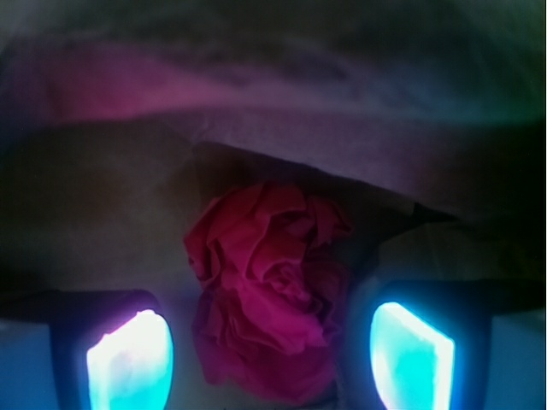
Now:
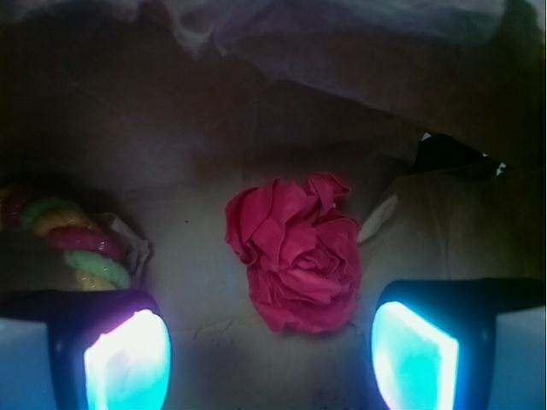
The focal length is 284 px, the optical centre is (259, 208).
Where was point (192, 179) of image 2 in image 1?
[125, 258]
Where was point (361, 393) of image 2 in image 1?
out of view
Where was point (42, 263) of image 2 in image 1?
out of view
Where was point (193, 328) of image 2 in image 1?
out of view
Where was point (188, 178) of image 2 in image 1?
[120, 257]
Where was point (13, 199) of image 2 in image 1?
out of view
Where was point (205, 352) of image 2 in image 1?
out of view
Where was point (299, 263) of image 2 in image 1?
moved
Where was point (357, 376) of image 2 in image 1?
out of view
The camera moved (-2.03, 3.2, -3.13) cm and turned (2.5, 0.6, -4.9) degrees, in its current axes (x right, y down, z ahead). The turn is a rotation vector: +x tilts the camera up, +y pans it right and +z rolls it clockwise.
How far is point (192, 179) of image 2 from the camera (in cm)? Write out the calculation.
In image 1: (125, 258)
Lens distortion: small
With the camera's turn undone = (125, 258) rotated by (-2.5, -0.6, 4.9) degrees = (116, 259)
Shift in y = 259 - 179 = 80 px
Pixels from centre = 259 - 208 = 51 px
Depth = (focal length × move down - pixels from centre × move ahead) / shift = (284 × 3.2 - 51 × (-3.13)) / 80 = (908.8 - (-159.63)) / 80 = 1068.43 / 80 = 13.4 cm
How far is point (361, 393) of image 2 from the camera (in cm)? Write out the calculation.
In image 1: out of view, so can't triangulate
Depth by eye ≈ 12.3 cm
